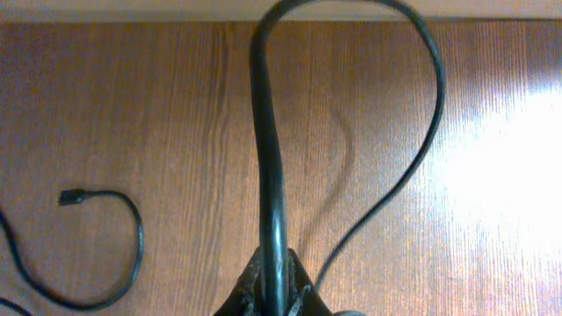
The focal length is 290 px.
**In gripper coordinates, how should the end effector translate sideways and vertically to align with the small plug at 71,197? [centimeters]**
left by 22.3, down by 9.4

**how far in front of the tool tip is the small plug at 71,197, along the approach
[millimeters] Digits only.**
183

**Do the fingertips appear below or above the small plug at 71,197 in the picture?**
below

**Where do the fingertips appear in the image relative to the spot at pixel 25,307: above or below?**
above

